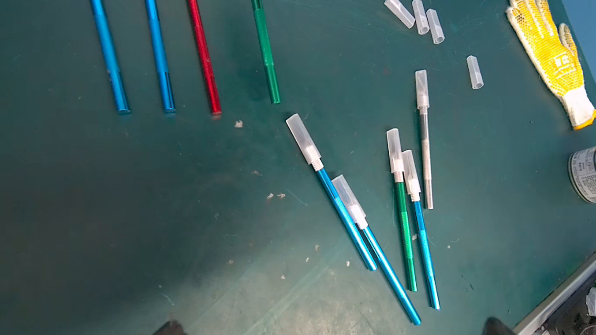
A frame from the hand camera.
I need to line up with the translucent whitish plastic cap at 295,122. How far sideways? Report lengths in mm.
left 32 millimetres
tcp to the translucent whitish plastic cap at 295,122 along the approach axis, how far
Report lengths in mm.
~168 millimetres
